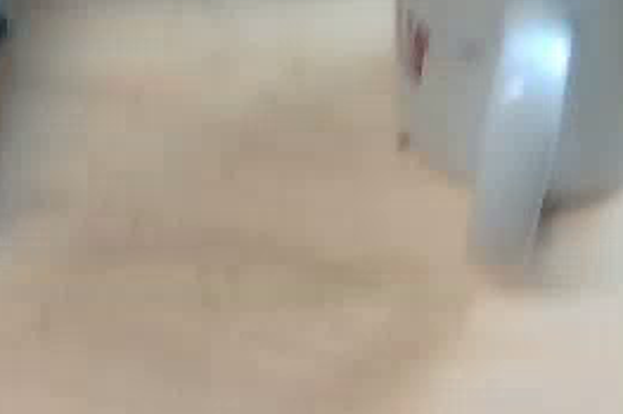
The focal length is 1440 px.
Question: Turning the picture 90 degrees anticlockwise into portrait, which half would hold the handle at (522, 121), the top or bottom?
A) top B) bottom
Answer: A

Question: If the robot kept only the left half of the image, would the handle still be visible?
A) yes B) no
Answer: B

